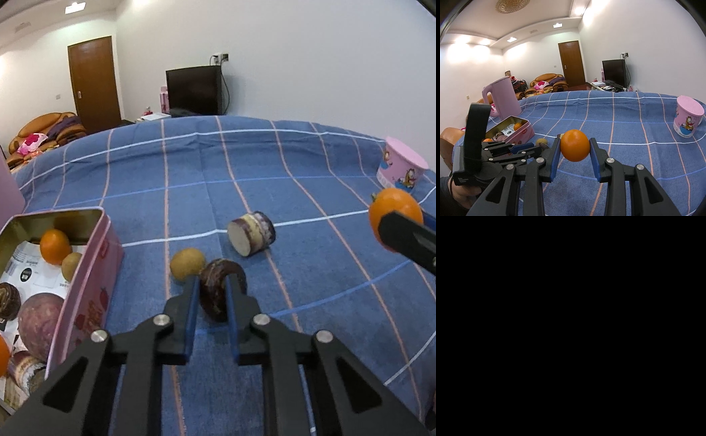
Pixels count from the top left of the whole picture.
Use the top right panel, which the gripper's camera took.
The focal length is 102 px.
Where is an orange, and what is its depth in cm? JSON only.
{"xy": [575, 145], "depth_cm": 10.4}
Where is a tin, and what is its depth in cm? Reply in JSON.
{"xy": [523, 133], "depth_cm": 26.1}
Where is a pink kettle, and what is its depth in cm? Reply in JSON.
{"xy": [502, 98], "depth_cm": 40.5}
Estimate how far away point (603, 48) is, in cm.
193.9
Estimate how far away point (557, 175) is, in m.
0.165
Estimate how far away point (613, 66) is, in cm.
152.7
